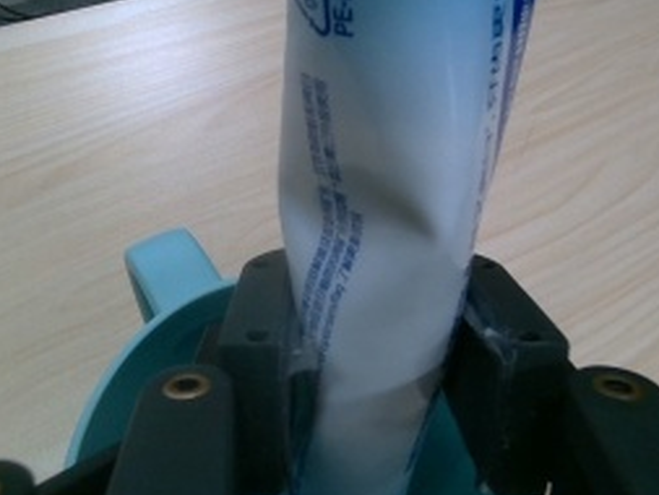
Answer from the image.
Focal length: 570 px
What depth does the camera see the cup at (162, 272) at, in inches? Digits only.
5.1
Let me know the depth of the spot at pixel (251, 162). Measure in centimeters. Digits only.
27.3
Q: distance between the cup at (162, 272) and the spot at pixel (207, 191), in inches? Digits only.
5.3
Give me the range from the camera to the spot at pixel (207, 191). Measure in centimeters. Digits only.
25.9
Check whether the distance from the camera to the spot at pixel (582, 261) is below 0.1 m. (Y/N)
N.
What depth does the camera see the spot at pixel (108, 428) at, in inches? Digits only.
3.4
